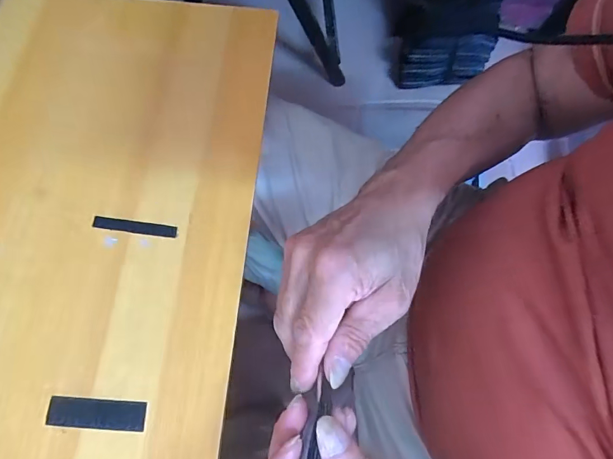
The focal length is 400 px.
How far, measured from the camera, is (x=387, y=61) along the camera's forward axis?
1.116m

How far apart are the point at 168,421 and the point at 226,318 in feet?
0.272

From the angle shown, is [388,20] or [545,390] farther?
[388,20]

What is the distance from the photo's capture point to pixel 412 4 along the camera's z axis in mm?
1044

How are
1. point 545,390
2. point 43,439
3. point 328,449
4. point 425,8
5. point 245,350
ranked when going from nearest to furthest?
point 328,449 → point 545,390 → point 43,439 → point 245,350 → point 425,8

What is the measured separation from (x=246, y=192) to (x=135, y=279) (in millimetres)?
118

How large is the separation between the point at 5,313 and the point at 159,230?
13.2 cm

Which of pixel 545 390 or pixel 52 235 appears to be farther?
pixel 52 235

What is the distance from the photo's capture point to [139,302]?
0.301m

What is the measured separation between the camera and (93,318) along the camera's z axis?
29.3 cm

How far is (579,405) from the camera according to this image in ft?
0.726

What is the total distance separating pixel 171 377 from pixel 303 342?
0.125 m

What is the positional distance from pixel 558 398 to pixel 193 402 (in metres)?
0.231

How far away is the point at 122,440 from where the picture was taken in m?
0.268

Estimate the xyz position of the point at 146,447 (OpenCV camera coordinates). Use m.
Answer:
(-0.113, 0.154, 0.269)

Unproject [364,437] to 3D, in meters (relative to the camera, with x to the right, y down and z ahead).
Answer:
(0.052, 0.192, 0.371)

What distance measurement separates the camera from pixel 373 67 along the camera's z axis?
3.663ft

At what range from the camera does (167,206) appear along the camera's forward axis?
33.4cm

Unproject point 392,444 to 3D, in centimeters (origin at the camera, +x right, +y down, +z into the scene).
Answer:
(7.3, 18.7, 35.1)

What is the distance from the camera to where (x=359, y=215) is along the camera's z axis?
0.849 feet

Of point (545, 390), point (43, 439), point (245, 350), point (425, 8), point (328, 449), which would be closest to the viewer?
point (328, 449)

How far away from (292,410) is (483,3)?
1.151 meters

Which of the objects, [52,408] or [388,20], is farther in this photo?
[388,20]
